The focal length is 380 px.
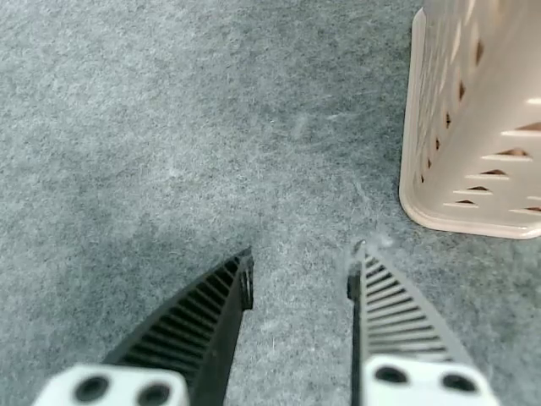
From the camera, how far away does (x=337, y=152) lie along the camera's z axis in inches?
8.28

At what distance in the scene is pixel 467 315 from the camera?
0.173 metres

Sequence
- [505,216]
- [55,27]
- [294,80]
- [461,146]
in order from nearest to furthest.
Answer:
[461,146]
[505,216]
[294,80]
[55,27]

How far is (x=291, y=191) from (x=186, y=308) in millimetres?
116

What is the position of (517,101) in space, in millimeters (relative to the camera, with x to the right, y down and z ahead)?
(62, -25, 95)

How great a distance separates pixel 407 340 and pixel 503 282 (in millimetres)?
117

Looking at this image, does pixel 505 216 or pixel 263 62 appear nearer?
pixel 505 216

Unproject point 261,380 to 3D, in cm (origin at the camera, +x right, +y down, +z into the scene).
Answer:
(-0.4, 8.3, 17.8)

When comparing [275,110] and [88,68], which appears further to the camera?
[88,68]

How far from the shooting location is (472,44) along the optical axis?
99 millimetres

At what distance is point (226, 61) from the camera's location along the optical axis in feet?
0.806

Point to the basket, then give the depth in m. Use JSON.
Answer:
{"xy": [474, 127], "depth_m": 0.110}

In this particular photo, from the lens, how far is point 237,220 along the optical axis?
0.207m

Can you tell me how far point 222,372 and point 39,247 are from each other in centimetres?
17.5

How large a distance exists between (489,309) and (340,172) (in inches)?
3.73

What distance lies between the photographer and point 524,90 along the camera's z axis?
3.57 inches

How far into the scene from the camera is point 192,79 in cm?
24.6

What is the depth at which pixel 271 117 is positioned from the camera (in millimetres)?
225
